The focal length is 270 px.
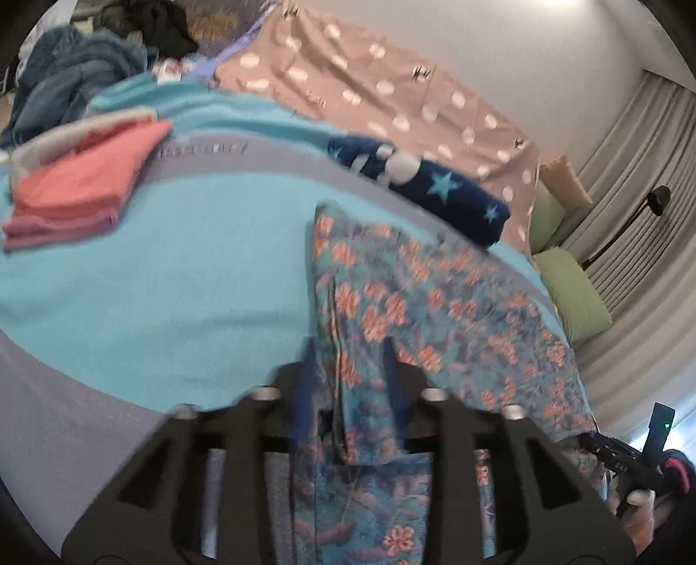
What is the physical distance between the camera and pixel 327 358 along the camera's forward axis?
13.2cm

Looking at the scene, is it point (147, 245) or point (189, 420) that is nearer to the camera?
point (189, 420)

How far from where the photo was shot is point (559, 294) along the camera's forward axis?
0.968m

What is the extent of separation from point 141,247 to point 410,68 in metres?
1.139

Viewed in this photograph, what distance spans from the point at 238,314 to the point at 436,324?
0.144 meters

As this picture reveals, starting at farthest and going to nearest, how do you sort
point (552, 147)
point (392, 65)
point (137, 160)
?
1. point (552, 147)
2. point (392, 65)
3. point (137, 160)

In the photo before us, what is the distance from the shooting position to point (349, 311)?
0.513ft

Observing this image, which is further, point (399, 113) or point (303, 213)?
point (399, 113)

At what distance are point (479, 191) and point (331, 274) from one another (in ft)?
1.178

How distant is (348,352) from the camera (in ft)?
0.445

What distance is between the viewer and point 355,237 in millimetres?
209

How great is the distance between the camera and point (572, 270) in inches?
40.02

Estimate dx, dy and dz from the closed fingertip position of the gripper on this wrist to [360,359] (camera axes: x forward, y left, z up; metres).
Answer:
(0.006, -0.007, -0.009)

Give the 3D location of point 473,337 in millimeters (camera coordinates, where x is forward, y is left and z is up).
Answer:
(218, -113, -56)

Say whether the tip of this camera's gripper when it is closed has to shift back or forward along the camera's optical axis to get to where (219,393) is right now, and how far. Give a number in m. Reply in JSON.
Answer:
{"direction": "back", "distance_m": 0.024}

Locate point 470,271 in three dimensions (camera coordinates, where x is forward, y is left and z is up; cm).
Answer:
(30.6, -15.1, 0.5)

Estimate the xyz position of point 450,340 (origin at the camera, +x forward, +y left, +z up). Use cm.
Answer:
(19.5, -8.0, -5.1)

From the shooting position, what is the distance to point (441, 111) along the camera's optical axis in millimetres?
894

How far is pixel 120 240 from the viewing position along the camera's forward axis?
177 mm

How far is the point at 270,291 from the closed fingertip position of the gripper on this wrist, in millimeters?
61

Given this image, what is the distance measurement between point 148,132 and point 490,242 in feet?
1.969

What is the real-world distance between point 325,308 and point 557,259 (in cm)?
147.6

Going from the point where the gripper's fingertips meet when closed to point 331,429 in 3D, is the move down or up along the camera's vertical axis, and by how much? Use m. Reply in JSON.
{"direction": "down", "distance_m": 0.035}

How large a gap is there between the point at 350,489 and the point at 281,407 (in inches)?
2.36

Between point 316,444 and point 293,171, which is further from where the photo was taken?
point 293,171

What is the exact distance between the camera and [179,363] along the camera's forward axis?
0.108 metres

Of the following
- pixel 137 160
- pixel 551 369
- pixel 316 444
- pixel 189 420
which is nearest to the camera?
pixel 189 420
